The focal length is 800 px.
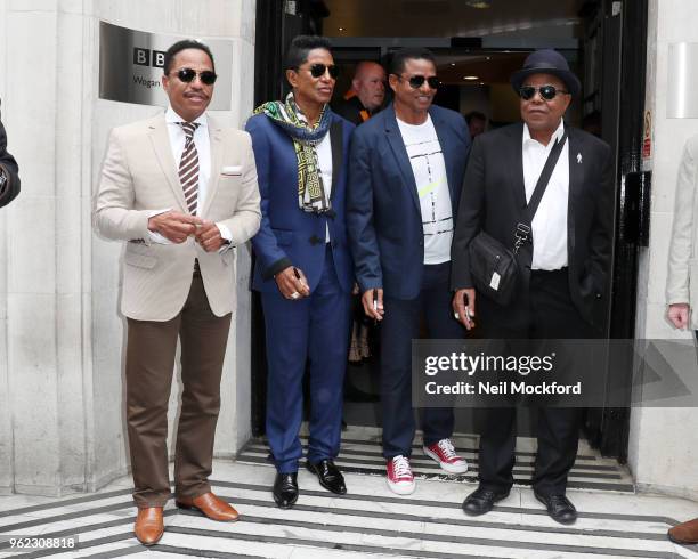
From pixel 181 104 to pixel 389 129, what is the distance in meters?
1.05

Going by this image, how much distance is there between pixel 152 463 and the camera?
345cm

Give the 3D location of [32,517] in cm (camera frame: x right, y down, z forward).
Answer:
(-148, 111, 372)

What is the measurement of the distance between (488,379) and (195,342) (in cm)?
145

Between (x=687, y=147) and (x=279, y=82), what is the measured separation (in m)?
2.43

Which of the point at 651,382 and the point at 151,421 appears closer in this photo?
the point at 151,421

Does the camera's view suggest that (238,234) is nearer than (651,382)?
Yes

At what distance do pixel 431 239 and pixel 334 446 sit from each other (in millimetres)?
1178

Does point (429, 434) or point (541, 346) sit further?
point (429, 434)

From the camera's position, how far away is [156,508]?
3518 millimetres

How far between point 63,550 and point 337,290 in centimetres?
168

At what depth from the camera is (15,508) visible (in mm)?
3832

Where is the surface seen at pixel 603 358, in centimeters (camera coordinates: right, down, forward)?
(144, 45, 449)

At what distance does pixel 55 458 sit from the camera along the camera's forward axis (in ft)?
13.1

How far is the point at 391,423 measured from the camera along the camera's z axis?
4.14 meters

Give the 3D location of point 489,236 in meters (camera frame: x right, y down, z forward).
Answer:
(0.65, -0.20, 3.65)

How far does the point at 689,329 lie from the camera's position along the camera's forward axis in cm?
345

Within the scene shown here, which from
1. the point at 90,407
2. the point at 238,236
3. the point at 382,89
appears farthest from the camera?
the point at 382,89

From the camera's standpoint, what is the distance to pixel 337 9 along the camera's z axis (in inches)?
287

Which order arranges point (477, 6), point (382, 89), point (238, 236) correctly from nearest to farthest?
point (238, 236)
point (382, 89)
point (477, 6)

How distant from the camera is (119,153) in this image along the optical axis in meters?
3.24

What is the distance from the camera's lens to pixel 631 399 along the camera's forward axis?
4.32 meters

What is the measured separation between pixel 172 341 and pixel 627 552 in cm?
218
